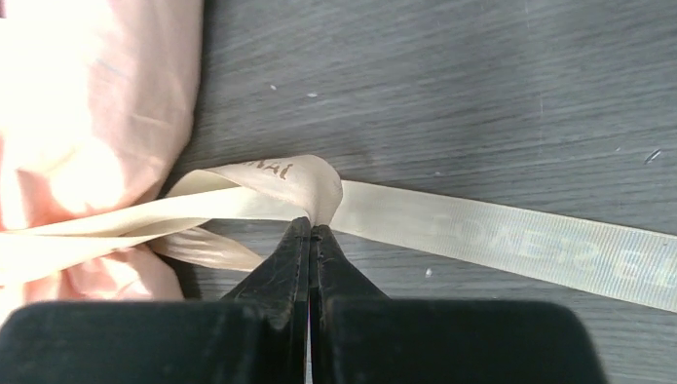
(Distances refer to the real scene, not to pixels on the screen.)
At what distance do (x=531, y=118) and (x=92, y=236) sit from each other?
18.8cm

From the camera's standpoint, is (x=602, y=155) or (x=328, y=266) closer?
(x=328, y=266)

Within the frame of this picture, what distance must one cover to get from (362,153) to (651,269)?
0.356 ft

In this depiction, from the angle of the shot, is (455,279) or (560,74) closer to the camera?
(560,74)

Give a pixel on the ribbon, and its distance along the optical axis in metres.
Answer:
(527,243), 0.157 metres

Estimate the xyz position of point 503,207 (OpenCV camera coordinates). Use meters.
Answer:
(0.061, 0.006, 0.159)

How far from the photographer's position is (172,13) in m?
0.175

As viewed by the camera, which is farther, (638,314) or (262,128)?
(262,128)

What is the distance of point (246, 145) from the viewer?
20.9 centimetres

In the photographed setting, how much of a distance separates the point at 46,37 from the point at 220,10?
0.259 feet

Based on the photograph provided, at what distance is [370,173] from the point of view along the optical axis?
181 mm

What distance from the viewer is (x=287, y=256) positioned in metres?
0.108

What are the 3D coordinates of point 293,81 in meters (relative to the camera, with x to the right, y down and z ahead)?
(-0.021, -0.051, 0.191)

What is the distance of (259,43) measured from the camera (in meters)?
0.196

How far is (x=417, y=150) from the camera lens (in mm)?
171

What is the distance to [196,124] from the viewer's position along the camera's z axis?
222 mm

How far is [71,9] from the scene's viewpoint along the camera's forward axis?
0.150 meters

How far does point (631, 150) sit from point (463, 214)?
0.058 metres
